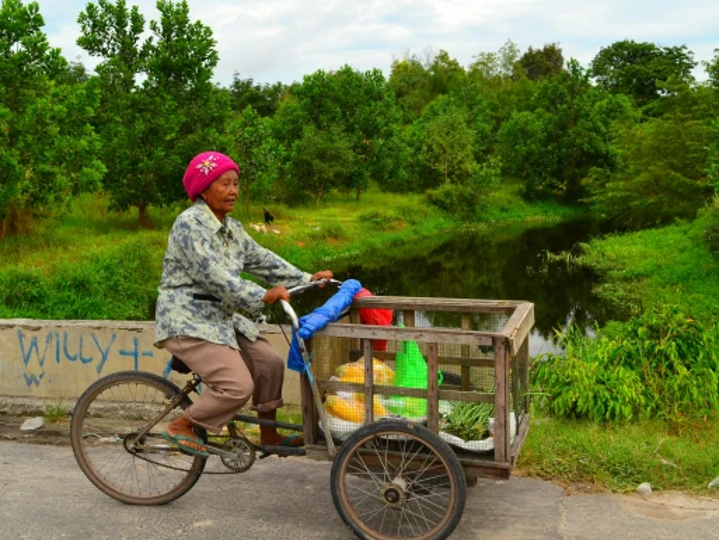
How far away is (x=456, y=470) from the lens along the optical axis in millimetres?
3480

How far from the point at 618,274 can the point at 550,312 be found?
14.0 feet

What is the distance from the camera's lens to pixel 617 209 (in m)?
32.9

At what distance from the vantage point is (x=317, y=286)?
4.14m

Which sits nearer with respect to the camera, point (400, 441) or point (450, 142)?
point (400, 441)

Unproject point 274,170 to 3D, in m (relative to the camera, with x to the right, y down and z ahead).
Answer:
(-3.02, -3.53, 28.18)

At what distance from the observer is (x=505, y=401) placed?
3.50m

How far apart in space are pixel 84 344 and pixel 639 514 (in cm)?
406

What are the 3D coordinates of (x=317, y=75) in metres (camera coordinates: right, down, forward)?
(-1.88, -8.75, 35.57)

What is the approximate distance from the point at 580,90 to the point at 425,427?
41.3 meters

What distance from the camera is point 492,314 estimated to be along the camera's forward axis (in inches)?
168

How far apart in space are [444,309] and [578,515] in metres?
1.22

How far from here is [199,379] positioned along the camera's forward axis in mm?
4092

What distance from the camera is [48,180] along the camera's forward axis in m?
18.2

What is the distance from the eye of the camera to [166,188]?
22615mm

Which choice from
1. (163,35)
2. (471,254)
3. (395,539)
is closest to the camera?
(395,539)

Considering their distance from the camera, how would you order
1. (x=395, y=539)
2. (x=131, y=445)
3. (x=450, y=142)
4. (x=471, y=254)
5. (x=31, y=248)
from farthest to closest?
(x=450, y=142) → (x=471, y=254) → (x=31, y=248) → (x=131, y=445) → (x=395, y=539)

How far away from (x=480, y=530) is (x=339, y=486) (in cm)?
72

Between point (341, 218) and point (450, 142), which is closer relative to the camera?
point (341, 218)

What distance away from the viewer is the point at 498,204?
4093cm

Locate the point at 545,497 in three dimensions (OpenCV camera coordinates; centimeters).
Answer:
(98, 119, 420)

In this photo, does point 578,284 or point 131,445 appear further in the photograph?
point 578,284

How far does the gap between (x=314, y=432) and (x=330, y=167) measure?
1166 inches
